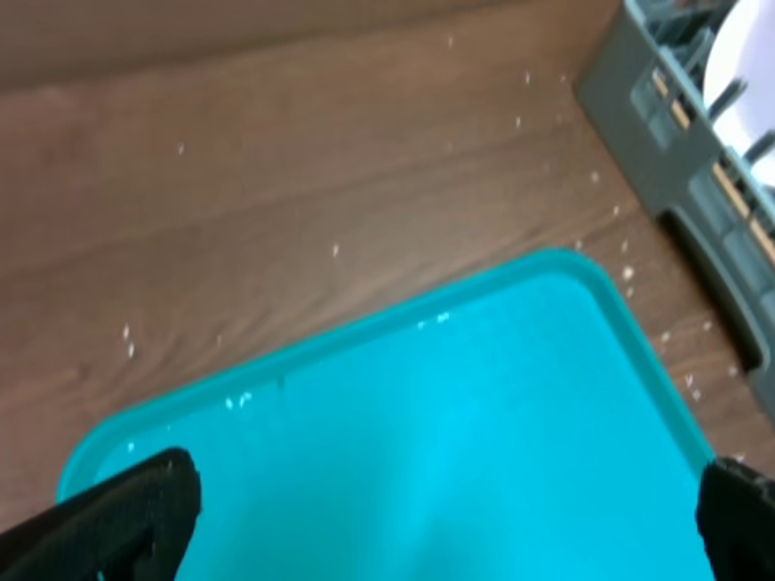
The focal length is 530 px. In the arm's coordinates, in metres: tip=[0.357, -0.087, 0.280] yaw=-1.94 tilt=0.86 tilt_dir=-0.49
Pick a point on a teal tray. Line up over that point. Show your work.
Teal tray: pixel (457, 443)
Spot straight below the gripper: (391, 500)
Offset right in the image ~ 0.045 m
Offset up in the image ~ 0.040 m
Image right, in the arm's axes = (cos(yaw), sin(yaw)) = (cos(-1.94), sin(-1.94)) = (-0.361, -0.933)
Image up, in the arm's axes = (-sin(yaw), cos(yaw)) = (0.933, -0.361)
Move = offset right * image right + offset up * image up = 0.045 * (-0.361, -0.933) + 0.040 * (0.933, -0.361) = (0.021, -0.056) m
Goal = tip + move = (0.357, -0.087) + (0.021, -0.056) = (0.378, -0.143) m
Length of the move = sqrt(0.021**2 + (-0.056)**2) = 0.060 m
Lined up before the move (within 0.02 m)? 0.060 >= 0.02, so no
